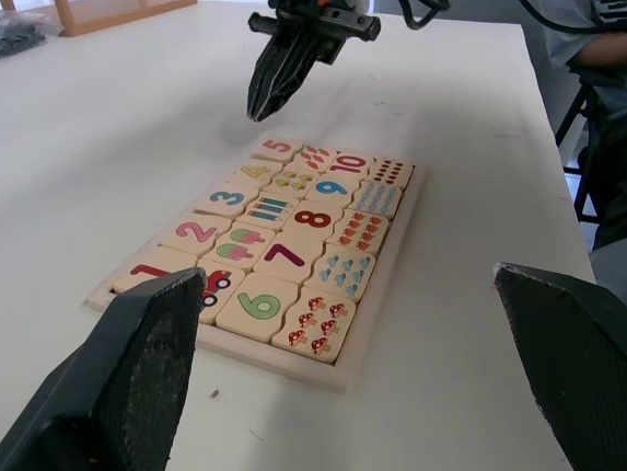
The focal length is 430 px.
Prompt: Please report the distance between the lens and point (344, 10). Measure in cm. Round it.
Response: 29 centimeters

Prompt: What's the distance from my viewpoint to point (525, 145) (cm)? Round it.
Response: 37 centimeters

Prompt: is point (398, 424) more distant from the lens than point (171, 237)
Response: No

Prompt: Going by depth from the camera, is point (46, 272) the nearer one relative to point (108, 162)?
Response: Yes

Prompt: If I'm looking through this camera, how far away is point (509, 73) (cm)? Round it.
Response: 52 centimeters

